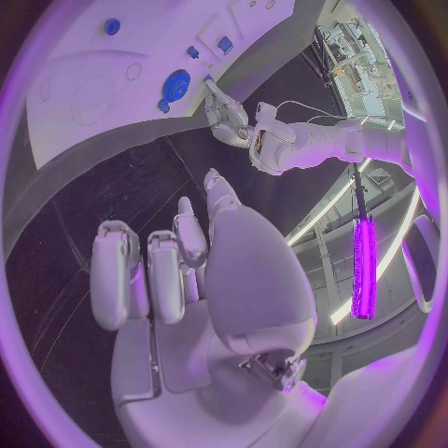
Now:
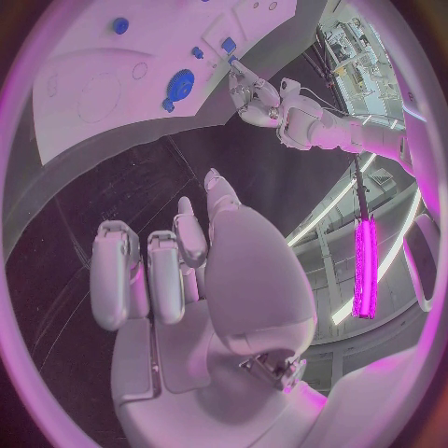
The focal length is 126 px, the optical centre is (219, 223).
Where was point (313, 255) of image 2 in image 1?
[311, 255]
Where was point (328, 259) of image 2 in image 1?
[326, 259]
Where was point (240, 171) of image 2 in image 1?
[238, 171]
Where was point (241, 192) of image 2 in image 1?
[240, 192]
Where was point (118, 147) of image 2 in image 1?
[113, 149]
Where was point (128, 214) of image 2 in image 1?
[126, 215]
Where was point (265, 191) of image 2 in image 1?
[263, 192]
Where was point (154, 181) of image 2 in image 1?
[151, 182]
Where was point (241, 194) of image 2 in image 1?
[240, 194]
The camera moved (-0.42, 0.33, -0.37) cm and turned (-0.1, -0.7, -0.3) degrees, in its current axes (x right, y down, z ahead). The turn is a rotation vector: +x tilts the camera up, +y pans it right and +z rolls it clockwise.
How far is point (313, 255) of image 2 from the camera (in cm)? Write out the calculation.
In image 1: (311, 255)
Lens distortion: too large to triangulate
Estimated depth ≈ 240.2 cm
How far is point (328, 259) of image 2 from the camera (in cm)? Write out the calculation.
In image 1: (326, 259)
Lens distortion: too large to triangulate
Estimated depth ≈ 187.5 cm
